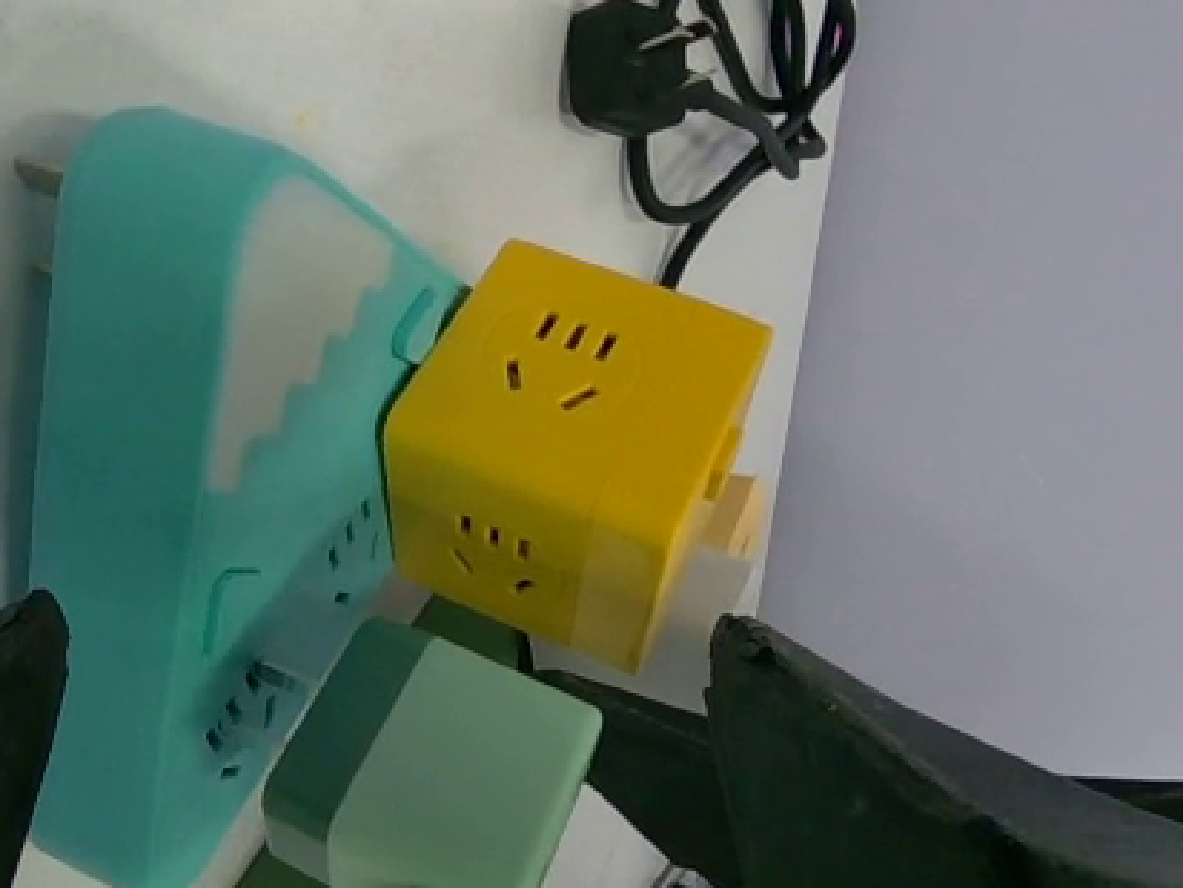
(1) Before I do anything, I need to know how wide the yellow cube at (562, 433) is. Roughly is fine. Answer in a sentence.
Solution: The real-world width of the yellow cube at (562, 433) is close to 6 centimeters.
